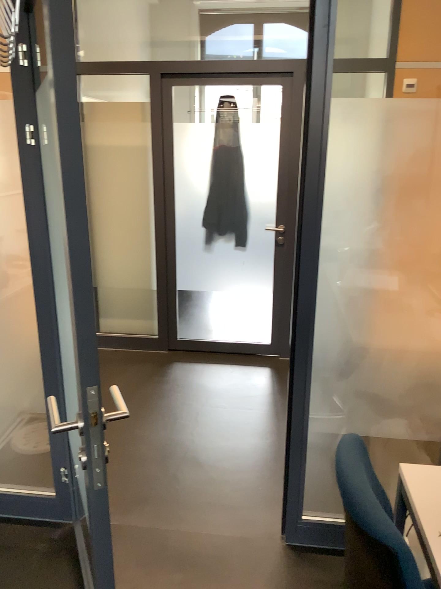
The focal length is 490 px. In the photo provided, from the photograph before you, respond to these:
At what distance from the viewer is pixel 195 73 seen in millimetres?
3324

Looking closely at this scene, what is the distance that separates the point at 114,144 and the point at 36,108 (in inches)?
82.6

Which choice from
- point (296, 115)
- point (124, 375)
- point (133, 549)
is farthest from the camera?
point (124, 375)

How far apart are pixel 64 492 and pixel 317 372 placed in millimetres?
1233

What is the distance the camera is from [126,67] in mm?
3318

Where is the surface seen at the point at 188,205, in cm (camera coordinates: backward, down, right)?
(-364, -62, -23)

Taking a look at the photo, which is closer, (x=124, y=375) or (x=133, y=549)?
(x=133, y=549)

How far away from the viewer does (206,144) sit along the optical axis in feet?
11.6

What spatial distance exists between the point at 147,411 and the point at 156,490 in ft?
2.44

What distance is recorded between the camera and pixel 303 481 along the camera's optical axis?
7.47 feet

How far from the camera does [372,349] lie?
5.98ft

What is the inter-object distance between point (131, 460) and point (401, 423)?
1.38m

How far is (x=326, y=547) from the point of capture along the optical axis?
79.1 inches

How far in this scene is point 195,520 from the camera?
7.09ft

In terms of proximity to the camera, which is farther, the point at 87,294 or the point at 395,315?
the point at 395,315

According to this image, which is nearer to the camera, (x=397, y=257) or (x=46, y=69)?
(x=46, y=69)

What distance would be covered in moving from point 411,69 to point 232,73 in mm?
1168

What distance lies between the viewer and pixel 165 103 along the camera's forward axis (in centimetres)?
344

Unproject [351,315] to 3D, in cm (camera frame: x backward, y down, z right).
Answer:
(-180, 10, 48)

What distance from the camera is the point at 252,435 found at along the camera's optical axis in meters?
2.81

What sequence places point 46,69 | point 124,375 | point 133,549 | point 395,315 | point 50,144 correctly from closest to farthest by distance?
point 46,69, point 50,144, point 395,315, point 133,549, point 124,375

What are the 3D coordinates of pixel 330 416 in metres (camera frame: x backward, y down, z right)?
(-1.93, 0.51, 0.44)

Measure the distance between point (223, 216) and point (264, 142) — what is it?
60 cm
